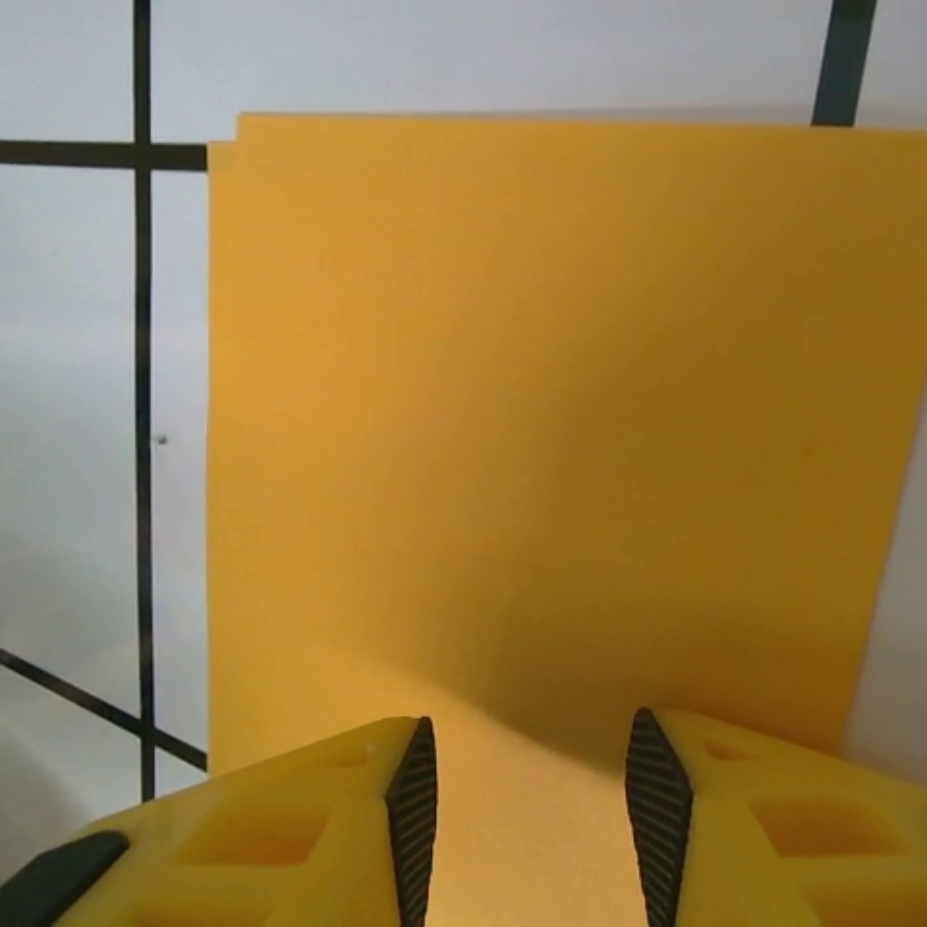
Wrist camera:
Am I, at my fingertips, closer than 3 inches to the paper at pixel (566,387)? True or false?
true
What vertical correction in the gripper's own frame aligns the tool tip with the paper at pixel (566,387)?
up: 1.6 inches
